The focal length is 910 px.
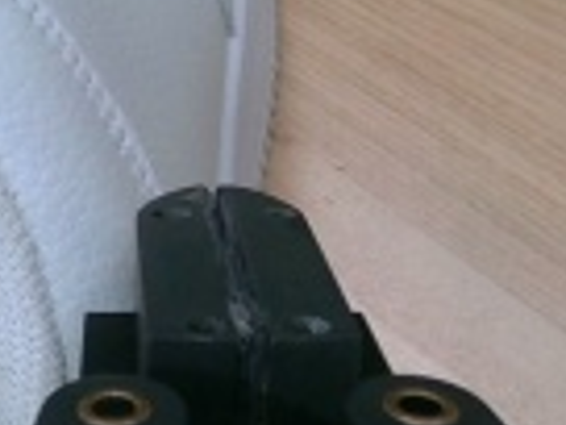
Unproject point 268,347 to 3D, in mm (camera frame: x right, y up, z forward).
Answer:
(-2, -12, 80)

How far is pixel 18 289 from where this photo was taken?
108mm

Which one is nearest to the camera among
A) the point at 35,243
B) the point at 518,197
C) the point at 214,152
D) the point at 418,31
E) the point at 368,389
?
the point at 368,389

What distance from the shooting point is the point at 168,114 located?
151 mm

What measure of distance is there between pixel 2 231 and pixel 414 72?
0.119 m

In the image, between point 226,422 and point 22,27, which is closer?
point 226,422

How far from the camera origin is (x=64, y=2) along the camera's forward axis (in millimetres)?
137

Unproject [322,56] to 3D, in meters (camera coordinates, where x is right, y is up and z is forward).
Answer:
(0.008, 0.036, 0.211)

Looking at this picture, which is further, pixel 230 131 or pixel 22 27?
pixel 230 131

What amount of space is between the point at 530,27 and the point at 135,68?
0.098m

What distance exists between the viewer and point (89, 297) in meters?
0.112

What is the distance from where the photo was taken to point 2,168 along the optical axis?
0.361 ft

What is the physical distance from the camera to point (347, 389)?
0.265ft

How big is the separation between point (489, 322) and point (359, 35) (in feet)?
0.241

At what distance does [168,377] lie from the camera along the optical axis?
79mm

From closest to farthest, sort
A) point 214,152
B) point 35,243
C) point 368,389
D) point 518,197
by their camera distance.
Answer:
point 368,389, point 35,243, point 214,152, point 518,197

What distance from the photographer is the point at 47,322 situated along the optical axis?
0.108m

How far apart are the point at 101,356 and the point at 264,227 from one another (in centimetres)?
2.6

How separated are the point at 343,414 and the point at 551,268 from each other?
11.2 cm

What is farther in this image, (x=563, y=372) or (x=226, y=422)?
(x=563, y=372)

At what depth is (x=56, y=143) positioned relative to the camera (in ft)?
0.389

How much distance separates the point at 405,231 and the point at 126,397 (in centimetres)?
12.0

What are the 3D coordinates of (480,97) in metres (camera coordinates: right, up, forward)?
(0.040, 0.024, 0.199)
